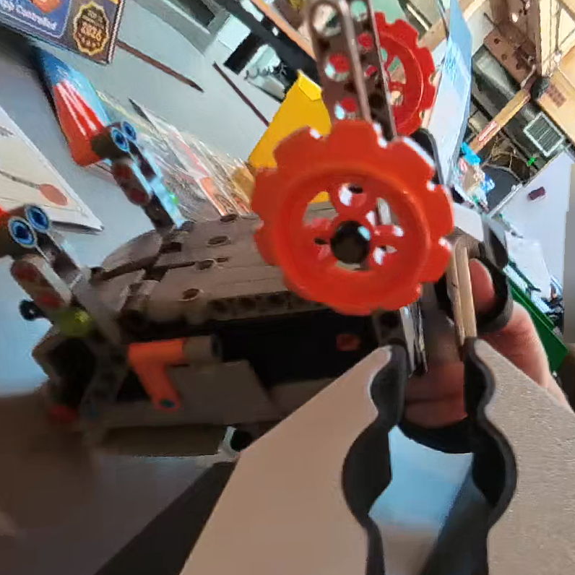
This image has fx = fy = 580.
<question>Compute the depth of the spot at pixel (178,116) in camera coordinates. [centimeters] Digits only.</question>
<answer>60.7</answer>
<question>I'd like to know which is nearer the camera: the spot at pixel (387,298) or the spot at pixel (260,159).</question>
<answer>spot at pixel (387,298)</answer>
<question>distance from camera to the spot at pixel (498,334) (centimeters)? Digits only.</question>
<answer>28.8</answer>
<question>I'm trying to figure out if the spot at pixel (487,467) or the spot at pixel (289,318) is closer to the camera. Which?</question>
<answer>spot at pixel (487,467)</answer>
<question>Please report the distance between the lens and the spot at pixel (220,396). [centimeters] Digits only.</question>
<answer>18.6</answer>
